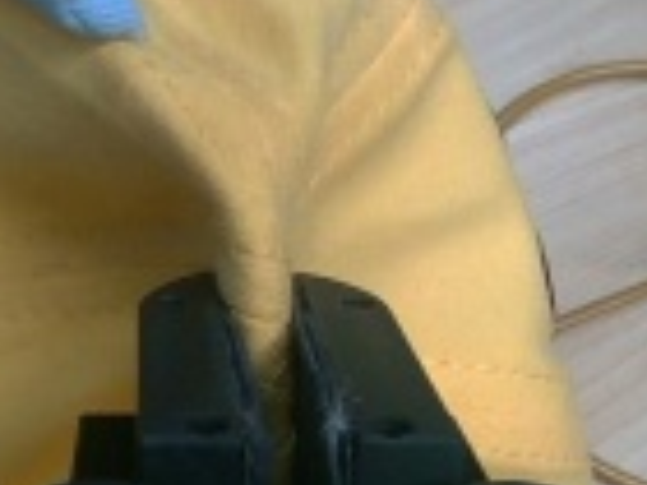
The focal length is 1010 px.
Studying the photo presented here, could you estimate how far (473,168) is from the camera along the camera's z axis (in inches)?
6.45

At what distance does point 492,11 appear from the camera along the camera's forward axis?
1.269ft

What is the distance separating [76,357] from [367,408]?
0.190ft

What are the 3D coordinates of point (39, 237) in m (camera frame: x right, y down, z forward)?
(-0.038, -0.001, 0.130)

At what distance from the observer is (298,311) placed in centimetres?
10.5

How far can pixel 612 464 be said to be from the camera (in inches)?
12.44

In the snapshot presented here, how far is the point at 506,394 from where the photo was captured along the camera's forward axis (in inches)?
5.52

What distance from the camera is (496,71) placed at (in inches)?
14.76

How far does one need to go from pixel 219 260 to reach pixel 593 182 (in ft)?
0.896

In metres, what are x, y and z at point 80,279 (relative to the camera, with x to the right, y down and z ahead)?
(-0.032, 0.005, 0.130)

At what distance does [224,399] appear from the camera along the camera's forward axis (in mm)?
85

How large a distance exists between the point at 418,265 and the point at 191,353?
61 millimetres

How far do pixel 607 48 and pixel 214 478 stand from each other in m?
0.339

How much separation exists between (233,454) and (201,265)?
4.6 cm

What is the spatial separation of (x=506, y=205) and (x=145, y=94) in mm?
77

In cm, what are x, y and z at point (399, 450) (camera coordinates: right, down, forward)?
(0.6, 1.6, 8.0)

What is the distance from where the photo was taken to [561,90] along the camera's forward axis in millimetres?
375

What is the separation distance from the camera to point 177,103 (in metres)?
0.104
